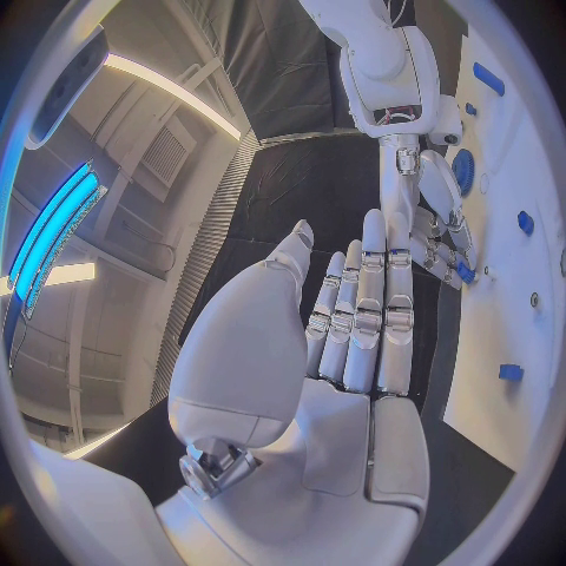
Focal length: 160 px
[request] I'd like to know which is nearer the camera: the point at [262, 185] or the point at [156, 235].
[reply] The point at [262, 185].
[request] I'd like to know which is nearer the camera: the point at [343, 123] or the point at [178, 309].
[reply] The point at [343, 123].
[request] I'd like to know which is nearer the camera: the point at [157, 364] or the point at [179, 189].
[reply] The point at [157, 364].
